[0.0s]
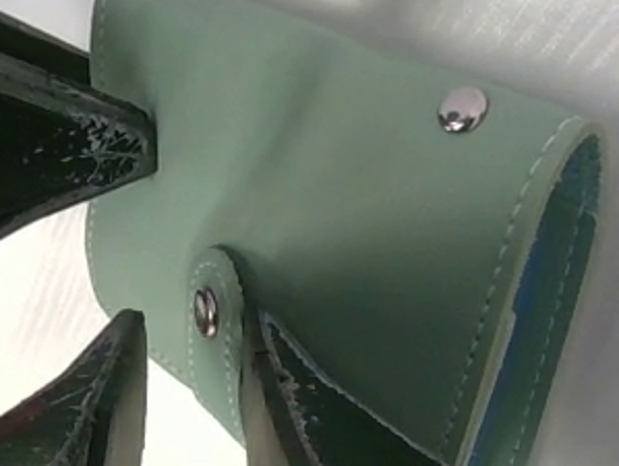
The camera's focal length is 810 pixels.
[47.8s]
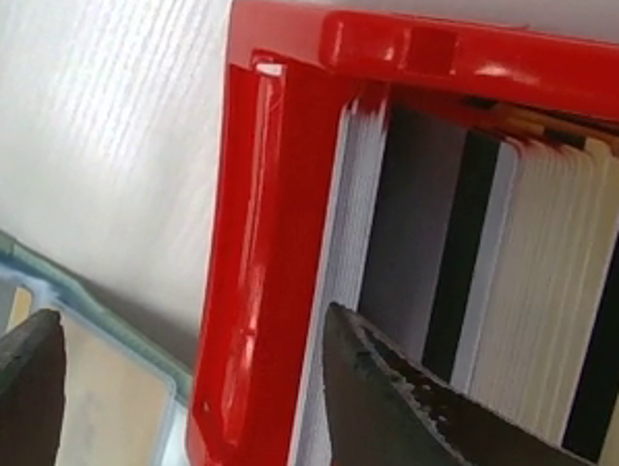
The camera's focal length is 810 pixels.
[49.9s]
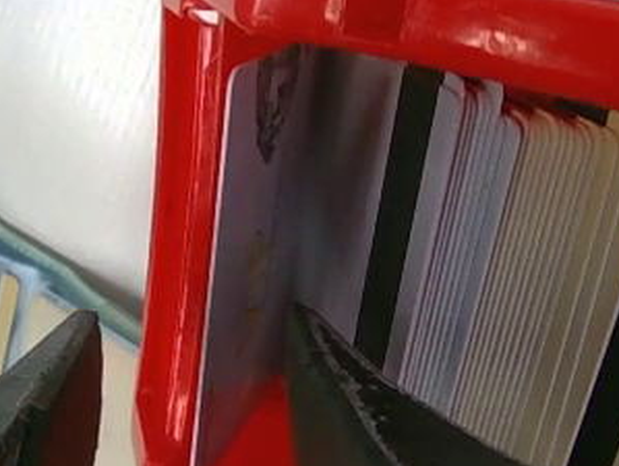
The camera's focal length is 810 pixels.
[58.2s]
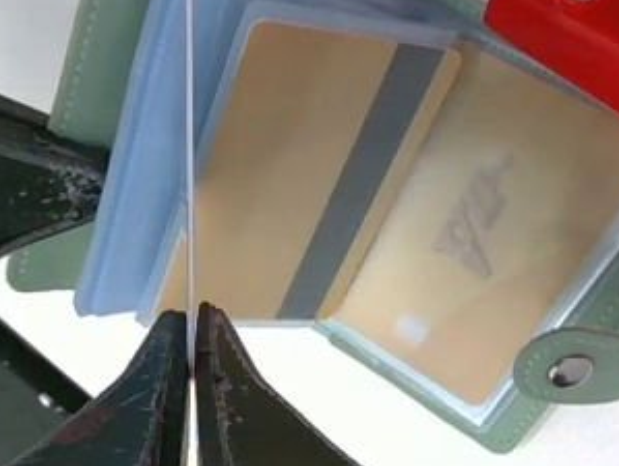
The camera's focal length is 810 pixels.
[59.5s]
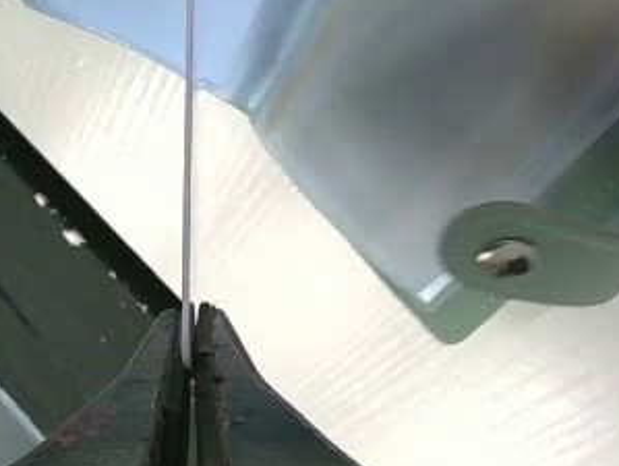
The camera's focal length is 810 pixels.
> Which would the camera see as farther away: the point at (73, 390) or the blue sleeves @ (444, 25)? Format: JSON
{"result": "point at (73, 390)"}
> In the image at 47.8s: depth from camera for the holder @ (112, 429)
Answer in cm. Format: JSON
{"result_cm": 24.2}
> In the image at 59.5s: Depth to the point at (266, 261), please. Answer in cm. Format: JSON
{"result_cm": 24.2}
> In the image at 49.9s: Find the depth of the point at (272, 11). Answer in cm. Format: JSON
{"result_cm": 9.4}
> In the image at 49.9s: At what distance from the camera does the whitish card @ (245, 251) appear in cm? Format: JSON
{"result_cm": 14.1}
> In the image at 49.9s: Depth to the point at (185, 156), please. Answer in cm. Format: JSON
{"result_cm": 12.7}
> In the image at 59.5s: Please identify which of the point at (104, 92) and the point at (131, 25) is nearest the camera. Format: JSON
{"result": "point at (131, 25)"}
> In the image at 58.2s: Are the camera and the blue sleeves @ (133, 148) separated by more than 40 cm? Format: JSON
{"result": false}
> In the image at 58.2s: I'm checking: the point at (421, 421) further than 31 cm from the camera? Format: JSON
{"result": false}
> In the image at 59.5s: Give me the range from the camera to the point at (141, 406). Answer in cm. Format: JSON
{"result_cm": 9.5}
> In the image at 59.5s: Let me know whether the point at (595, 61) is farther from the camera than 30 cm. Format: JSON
{"result": false}
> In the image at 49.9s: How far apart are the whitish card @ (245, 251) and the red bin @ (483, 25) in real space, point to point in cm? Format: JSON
{"result_cm": 6.7}
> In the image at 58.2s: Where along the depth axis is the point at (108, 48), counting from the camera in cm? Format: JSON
{"result_cm": 17.1}
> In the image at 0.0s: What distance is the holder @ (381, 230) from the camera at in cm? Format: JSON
{"result_cm": 13.2}
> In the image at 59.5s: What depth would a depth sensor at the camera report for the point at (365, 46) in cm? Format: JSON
{"result_cm": 18.0}
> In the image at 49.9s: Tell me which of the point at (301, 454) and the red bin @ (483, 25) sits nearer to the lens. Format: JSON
{"result": "red bin @ (483, 25)"}
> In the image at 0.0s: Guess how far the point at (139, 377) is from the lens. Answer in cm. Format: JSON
{"result_cm": 13.1}
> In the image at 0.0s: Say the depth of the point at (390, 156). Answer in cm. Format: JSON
{"result_cm": 12.8}
